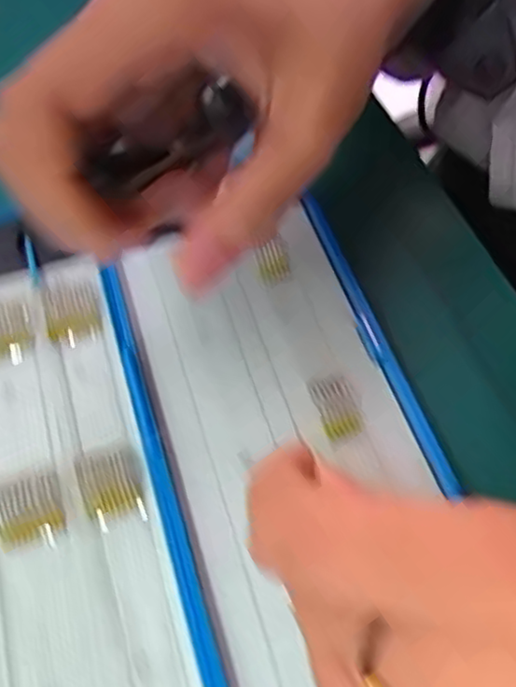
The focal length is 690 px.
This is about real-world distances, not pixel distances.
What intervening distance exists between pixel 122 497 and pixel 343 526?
0.11 meters

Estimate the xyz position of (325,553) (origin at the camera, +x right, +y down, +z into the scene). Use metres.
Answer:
(0.012, 0.038, 0.125)

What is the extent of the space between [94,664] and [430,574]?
122mm

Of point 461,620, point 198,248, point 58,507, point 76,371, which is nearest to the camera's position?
point 461,620

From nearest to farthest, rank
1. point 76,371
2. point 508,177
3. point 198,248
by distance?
point 198,248
point 76,371
point 508,177

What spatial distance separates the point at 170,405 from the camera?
0.24 metres

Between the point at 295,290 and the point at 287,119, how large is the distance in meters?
0.08

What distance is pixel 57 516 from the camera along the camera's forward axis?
0.726ft

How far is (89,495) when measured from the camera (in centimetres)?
22.3

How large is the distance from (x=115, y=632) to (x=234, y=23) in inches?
6.85

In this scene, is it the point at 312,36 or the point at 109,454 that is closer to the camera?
the point at 312,36

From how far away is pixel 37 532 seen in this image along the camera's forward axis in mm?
219

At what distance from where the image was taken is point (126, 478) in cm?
22.4

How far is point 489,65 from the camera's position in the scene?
0.902 ft

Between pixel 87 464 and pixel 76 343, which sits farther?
pixel 76 343

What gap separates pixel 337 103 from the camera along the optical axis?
0.20 m

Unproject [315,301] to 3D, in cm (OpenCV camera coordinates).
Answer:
(2.2, -1.6, 26.0)

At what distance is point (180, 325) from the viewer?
25.4 cm

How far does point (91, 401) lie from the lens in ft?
0.79

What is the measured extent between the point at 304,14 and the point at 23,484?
0.559ft

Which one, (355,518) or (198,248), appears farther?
(198,248)

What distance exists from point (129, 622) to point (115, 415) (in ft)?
0.22

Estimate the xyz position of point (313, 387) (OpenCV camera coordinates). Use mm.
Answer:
(19, 15, 238)
